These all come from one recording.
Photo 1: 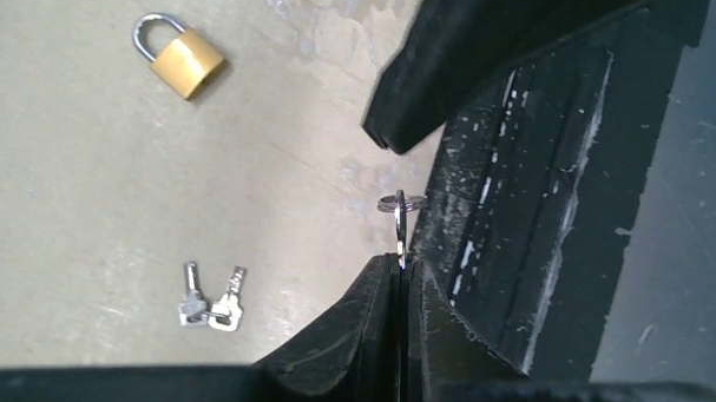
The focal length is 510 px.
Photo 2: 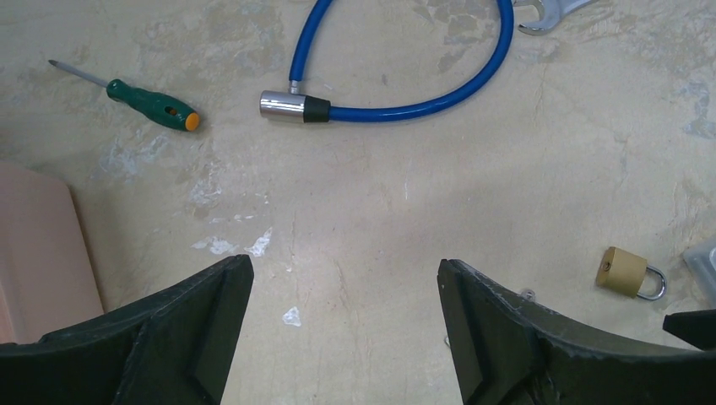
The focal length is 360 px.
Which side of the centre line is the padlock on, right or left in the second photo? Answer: right
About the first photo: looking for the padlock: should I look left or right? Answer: left
